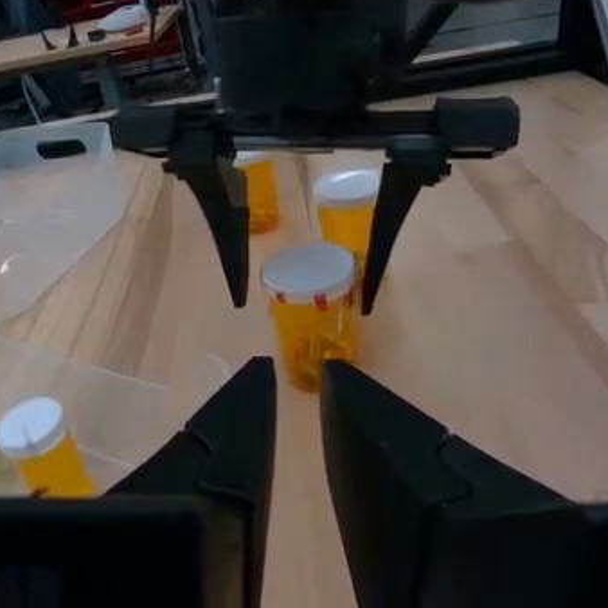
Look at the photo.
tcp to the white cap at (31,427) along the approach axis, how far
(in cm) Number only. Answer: 9.3
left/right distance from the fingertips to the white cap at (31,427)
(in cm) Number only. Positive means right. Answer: -9.5
